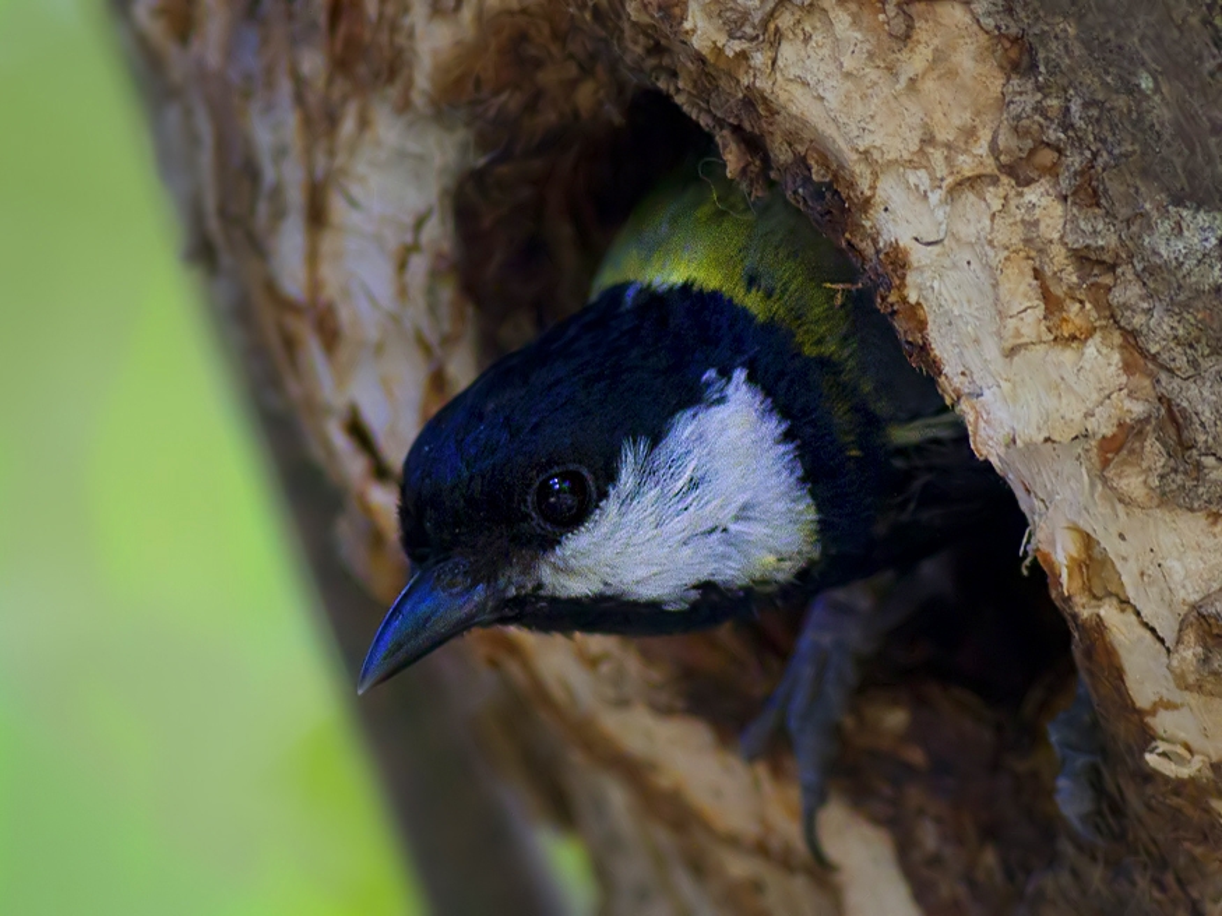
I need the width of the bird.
4.1 cm
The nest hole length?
6.4 cm
